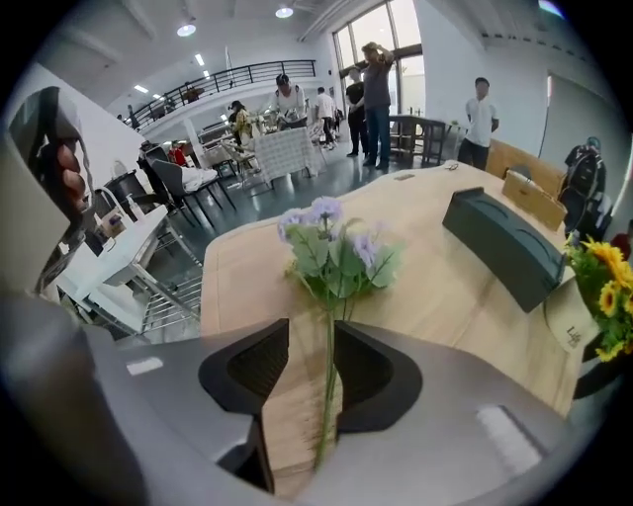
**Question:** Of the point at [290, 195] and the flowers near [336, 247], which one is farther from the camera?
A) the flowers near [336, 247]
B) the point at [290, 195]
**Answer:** B)

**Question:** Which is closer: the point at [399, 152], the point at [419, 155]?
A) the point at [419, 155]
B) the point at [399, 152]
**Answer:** A)

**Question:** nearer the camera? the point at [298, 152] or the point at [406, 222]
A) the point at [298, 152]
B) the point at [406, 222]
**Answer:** B)

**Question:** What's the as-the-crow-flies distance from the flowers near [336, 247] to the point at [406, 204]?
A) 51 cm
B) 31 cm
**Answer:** B)

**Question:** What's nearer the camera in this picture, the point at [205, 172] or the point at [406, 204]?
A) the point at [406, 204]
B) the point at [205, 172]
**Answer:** A)

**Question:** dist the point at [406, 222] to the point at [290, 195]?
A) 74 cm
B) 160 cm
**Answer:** B)

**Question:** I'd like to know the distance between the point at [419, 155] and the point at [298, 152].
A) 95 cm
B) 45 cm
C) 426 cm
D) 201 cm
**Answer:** D)

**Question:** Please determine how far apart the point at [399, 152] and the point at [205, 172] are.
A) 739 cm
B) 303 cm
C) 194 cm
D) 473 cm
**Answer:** B)

